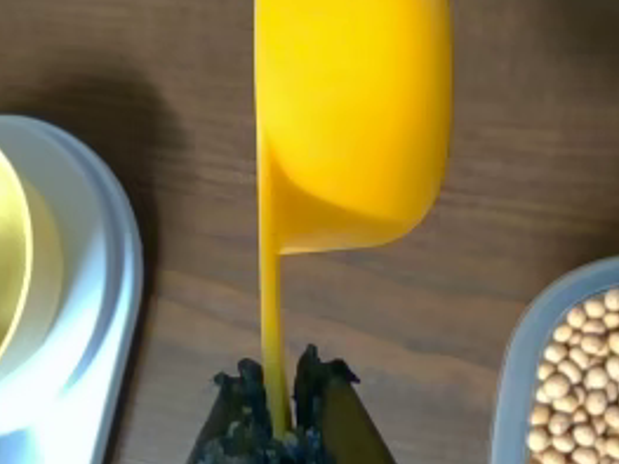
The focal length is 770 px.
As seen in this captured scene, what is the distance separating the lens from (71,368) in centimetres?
31.0

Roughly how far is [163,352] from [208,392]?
0.088 ft

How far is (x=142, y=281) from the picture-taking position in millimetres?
333

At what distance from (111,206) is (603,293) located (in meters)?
0.197

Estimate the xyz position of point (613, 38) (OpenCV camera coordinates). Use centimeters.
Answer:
(12.9, -8.3, 32.7)

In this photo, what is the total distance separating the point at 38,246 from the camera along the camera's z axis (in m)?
0.272

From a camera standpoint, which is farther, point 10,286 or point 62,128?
point 62,128

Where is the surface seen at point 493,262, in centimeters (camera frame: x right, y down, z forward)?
(7.4, 1.2, 32.0)

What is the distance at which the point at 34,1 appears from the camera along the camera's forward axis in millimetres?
383

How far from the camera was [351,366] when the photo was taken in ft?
1.061

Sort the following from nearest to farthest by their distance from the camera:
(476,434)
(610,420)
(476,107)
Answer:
(610,420), (476,434), (476,107)

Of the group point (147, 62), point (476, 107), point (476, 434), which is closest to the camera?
point (476, 434)

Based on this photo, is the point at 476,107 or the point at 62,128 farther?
the point at 62,128

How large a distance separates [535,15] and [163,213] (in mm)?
188

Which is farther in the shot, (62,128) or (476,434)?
(62,128)

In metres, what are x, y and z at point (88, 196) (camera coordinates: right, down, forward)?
(-0.092, -0.015, 0.313)

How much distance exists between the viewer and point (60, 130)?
0.339m

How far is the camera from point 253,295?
335 millimetres

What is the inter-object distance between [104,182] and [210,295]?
0.068 meters

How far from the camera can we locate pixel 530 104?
32.8 cm

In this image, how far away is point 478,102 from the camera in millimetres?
333

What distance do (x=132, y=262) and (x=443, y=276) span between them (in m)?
0.131

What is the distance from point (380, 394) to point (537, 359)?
3.57 inches
